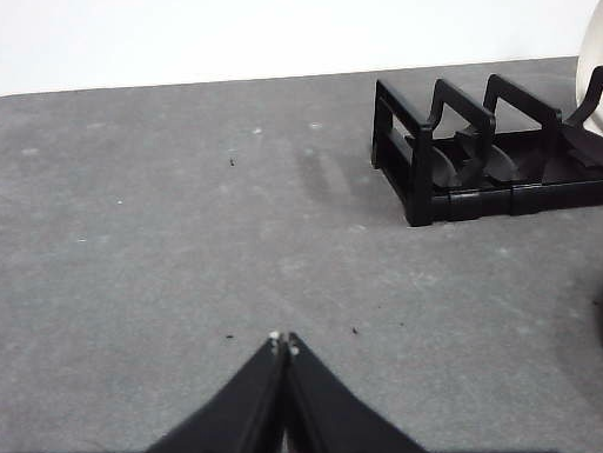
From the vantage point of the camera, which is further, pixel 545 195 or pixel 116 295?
pixel 545 195

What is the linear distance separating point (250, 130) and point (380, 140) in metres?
0.154

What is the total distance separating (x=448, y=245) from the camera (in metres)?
0.382

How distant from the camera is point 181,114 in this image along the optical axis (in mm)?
623

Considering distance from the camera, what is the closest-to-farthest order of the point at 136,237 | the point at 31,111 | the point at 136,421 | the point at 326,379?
the point at 326,379, the point at 136,421, the point at 136,237, the point at 31,111

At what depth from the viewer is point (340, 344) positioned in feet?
0.983

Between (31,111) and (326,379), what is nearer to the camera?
(326,379)

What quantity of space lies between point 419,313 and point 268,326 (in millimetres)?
90

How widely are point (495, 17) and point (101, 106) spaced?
0.539 m

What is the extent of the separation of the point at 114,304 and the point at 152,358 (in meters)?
0.058

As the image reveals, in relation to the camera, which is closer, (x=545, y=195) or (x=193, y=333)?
(x=193, y=333)

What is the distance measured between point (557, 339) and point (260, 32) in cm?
55.8

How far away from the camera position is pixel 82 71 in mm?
701

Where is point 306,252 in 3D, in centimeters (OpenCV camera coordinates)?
(0.3, 1.8, 37.8)

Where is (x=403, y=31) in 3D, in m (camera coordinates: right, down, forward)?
(0.139, -0.266, 0.744)

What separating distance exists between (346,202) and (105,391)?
0.784ft

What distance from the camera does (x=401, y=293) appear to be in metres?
0.337

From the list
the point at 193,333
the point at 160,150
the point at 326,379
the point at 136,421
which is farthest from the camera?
the point at 160,150

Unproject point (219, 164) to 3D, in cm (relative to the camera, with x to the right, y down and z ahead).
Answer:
(-7.8, -5.9, 50.4)

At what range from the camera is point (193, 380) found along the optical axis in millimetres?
278

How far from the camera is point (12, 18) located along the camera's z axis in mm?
660

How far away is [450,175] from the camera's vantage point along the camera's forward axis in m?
0.418

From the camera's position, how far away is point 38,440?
248 millimetres
